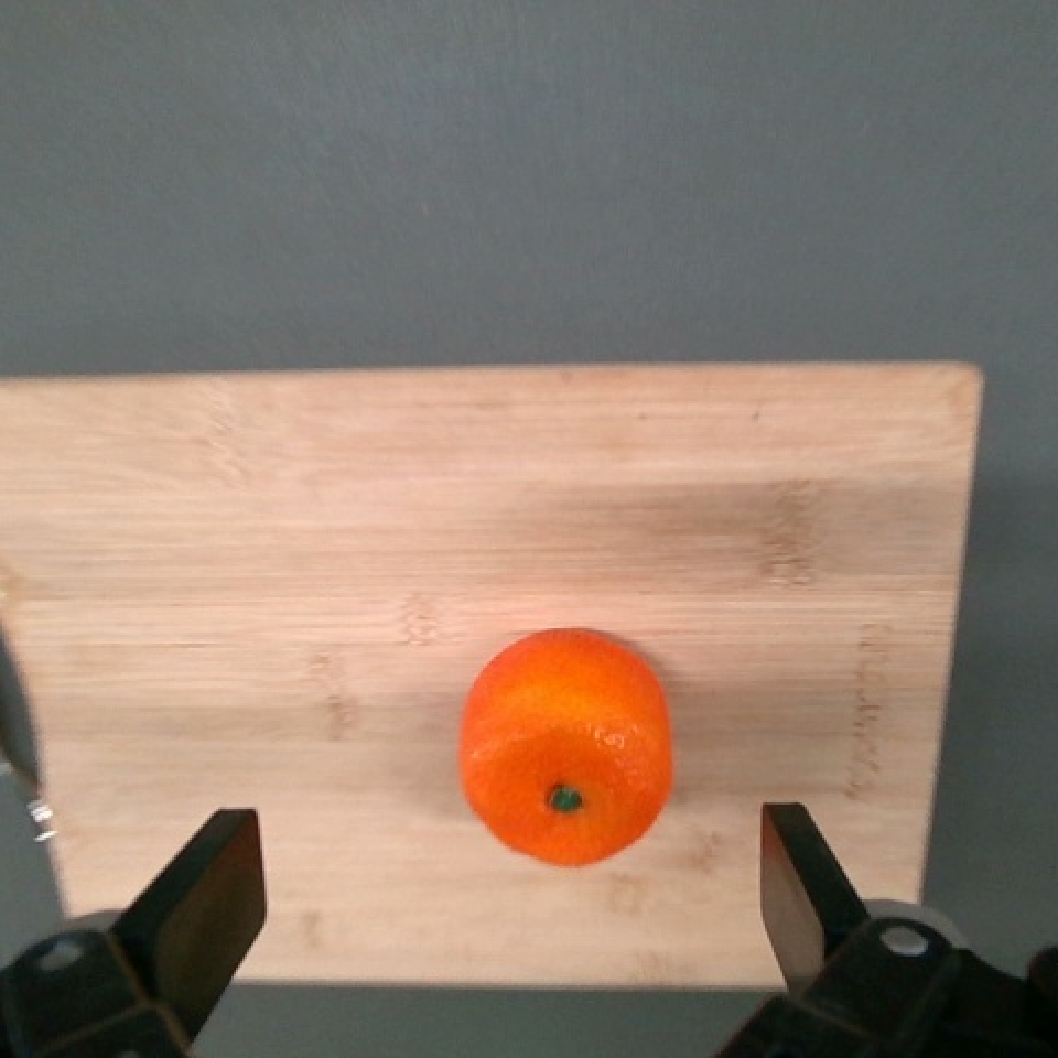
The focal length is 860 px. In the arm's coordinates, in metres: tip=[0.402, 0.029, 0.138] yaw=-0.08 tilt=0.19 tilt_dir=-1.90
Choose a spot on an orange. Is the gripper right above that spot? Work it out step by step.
Orange: pixel (567, 746)
Where the gripper would land: (549, 655)
Gap right in the picture ≈ 0.006 m
Gap up in the picture ≈ -0.020 m
Picture right, in the arm's axes = (cos(yaw), sin(yaw)) = (cos(-0.08), sin(-0.08)) = (0.997, -0.080)
Picture up, in the arm's axes = (-sin(yaw), cos(yaw)) = (0.080, 0.997)
Move = gap right × picture right + gap up × picture up = 0.006 × (0.997, -0.080) + (-0.020) × (0.080, 0.997) = (0.004, -0.020) m
New position = tip + move = (0.402, 0.029) + (0.004, -0.020) = (0.406, 0.009) m
Distance to move = √(0.004² + (-0.020)²) = 0.02040 m
Lined up (within 0.02 m)? 0.02040 ≥ 0.02, so no
